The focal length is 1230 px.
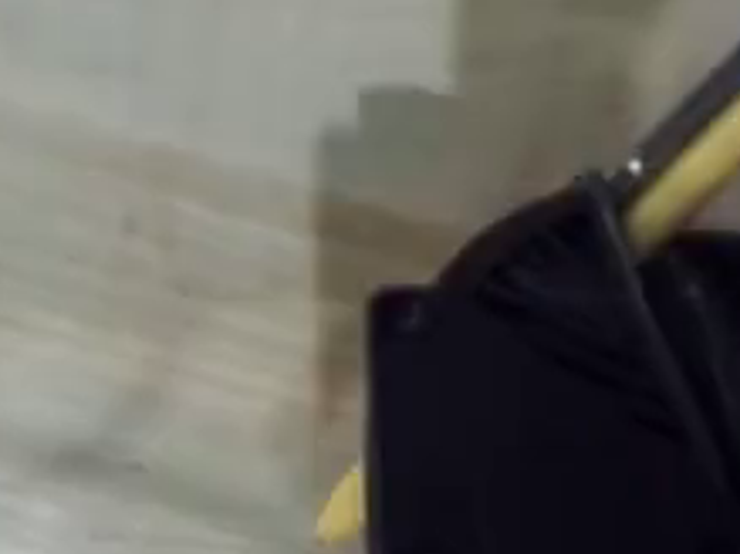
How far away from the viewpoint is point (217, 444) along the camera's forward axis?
0.826ft

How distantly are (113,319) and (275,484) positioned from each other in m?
0.049

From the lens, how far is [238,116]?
225 millimetres

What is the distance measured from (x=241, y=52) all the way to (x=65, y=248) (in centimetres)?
5.1

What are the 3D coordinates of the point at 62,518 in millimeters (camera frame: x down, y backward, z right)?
(49, -257, -63)

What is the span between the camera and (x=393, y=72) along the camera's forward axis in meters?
0.223

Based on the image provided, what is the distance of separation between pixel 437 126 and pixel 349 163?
0.059 ft

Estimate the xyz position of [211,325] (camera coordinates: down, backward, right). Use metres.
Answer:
(0.009, -0.242, -0.031)

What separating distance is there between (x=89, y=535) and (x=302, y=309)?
0.220ft

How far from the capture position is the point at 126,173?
22.9 cm

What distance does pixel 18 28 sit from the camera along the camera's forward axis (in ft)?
0.712

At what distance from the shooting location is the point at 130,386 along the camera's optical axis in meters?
0.246

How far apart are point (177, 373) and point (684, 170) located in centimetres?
10.9

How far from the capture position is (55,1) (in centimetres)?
21.5

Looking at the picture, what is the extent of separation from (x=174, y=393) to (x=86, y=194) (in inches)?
1.75

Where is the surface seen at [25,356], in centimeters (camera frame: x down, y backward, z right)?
(1.5, -24.2, -6.8)

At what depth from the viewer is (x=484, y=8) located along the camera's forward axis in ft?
0.720

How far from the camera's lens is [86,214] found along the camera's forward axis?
23.1 cm
